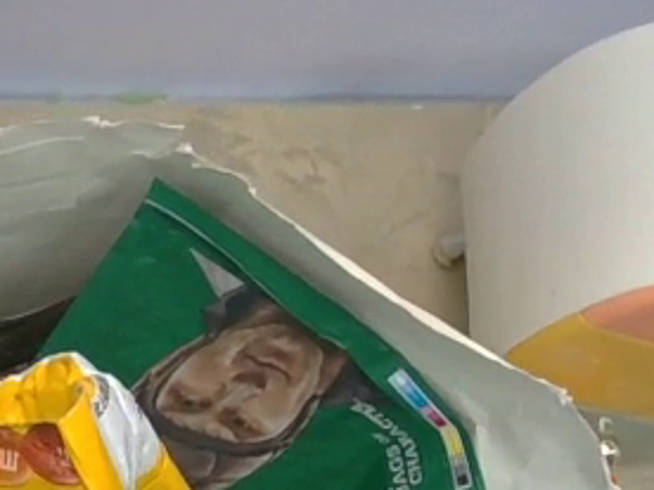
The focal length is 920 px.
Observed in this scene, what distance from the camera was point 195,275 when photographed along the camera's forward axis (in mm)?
320

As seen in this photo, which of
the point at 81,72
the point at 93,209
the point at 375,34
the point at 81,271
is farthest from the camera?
the point at 375,34

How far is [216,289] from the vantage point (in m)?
0.33

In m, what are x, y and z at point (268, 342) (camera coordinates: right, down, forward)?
(-0.022, 0.036, 0.341)

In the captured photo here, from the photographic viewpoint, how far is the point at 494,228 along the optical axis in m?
0.59

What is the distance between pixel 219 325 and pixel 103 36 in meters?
0.35

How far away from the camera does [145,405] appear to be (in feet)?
1.13

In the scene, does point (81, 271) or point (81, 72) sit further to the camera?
point (81, 72)

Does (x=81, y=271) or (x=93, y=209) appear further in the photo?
(x=81, y=271)

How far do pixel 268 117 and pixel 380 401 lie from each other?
391 millimetres

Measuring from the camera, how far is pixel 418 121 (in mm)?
775

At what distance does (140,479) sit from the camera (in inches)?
5.37

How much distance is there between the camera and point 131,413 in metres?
0.14

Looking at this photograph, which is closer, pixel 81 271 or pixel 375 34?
pixel 81 271

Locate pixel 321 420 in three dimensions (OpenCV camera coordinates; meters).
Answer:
(-0.003, 0.069, 0.363)

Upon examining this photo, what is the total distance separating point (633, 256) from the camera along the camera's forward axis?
48.9cm

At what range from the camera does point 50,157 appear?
288mm

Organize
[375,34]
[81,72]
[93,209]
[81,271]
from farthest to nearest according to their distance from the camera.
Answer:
1. [375,34]
2. [81,72]
3. [81,271]
4. [93,209]

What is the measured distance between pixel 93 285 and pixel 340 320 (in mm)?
89

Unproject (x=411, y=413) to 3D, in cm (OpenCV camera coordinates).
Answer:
(3.1, 6.4, 35.4)

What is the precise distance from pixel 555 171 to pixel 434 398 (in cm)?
24.2

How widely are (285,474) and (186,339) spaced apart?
0.283ft

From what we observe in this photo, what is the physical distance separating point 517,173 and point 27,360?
13.27 inches
